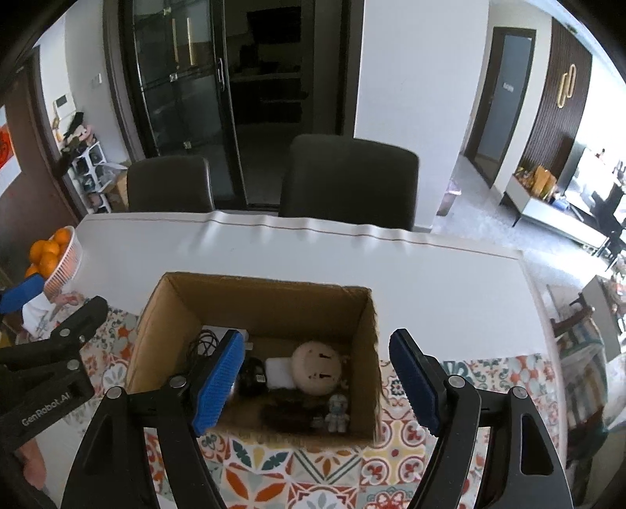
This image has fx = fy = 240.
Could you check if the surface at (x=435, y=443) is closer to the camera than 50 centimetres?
Yes
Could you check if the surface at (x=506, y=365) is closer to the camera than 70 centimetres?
Yes
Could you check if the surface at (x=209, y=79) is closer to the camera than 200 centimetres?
Yes
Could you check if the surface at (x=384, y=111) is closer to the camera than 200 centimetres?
Yes
